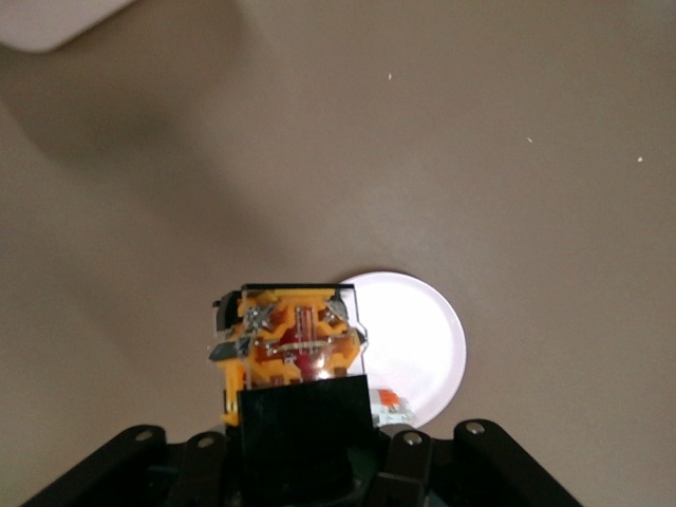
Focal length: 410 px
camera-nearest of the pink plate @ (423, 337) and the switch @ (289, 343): switch
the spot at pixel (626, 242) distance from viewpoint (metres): 0.459
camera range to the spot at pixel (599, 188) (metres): 0.450
